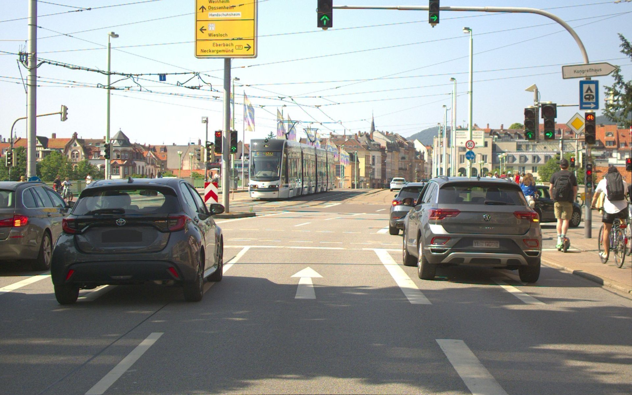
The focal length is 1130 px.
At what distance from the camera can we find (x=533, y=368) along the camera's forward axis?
915 centimetres

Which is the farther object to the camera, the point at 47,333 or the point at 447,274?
the point at 447,274

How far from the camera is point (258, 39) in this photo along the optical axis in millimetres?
41413

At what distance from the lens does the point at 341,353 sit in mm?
9612

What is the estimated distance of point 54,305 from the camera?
520 inches

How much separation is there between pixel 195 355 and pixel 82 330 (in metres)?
2.09

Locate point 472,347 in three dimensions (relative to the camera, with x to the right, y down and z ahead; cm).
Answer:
(143, 138, 1018)

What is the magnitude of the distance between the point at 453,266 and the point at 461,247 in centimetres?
84

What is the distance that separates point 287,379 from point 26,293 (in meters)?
7.47

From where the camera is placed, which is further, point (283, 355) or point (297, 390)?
point (283, 355)

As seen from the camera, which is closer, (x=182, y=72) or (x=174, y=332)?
(x=174, y=332)

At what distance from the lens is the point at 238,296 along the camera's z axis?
1405 centimetres

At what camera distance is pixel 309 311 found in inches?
495

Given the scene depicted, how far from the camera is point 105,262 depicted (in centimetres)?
1247

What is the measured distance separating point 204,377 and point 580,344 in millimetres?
3853

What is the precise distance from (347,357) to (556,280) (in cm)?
857

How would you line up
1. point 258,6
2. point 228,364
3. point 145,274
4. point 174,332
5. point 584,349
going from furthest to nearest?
point 258,6
point 145,274
point 174,332
point 584,349
point 228,364

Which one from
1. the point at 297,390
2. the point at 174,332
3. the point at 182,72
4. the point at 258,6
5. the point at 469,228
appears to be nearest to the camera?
the point at 297,390

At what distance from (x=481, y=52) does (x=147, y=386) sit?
63.7m

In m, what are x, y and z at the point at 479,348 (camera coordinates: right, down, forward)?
(1.50, 1.40, 10.24)

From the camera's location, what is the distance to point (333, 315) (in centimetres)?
1225

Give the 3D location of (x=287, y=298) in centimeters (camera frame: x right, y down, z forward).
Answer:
(-32, 128, 1390)

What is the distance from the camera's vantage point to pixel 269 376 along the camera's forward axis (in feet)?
28.3
